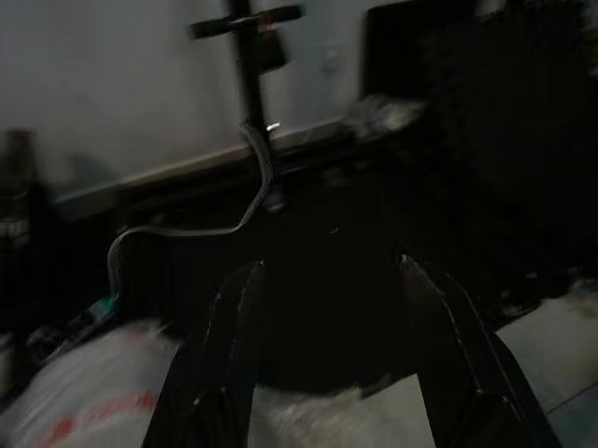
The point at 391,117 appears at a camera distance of 44 in.
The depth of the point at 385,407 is 30 in.
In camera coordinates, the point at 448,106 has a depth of 41 in.
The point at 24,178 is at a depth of 32 in.
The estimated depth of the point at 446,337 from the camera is 3 in.
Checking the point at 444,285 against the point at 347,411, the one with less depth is the point at 444,285.
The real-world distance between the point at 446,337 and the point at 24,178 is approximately 38 in.
